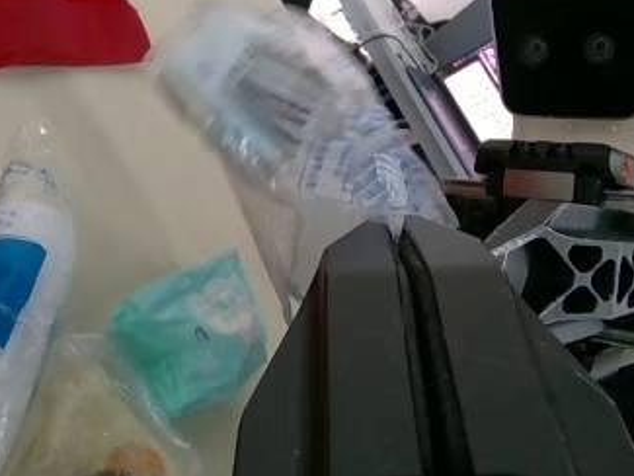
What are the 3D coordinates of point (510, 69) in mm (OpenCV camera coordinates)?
(53, -46, 208)

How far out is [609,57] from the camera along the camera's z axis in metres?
0.189

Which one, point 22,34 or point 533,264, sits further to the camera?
point 22,34

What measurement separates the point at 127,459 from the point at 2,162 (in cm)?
10.8

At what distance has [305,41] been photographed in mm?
135

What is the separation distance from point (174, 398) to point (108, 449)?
0.036m

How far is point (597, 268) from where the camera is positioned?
17.5cm

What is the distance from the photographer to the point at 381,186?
114 millimetres

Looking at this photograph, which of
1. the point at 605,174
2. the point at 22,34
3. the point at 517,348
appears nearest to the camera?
the point at 517,348

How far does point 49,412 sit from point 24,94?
0.130 metres

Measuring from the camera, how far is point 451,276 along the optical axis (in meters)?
0.075

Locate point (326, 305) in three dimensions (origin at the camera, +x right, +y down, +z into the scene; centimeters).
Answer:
(0.1, 0.6, 7.4)

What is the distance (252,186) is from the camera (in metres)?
0.129

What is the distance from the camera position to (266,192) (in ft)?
0.415

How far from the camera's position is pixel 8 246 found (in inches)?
8.12

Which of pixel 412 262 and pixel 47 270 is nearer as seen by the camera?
pixel 412 262

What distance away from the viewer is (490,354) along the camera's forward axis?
66mm

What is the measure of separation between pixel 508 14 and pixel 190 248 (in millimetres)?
180

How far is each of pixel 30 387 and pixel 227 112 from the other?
0.345ft

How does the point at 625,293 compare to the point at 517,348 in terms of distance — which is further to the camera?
the point at 625,293

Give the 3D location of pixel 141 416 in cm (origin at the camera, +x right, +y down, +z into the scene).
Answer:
(-5.1, 5.2, 23.1)

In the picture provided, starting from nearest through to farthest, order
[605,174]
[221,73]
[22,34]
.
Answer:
[221,73] → [605,174] → [22,34]
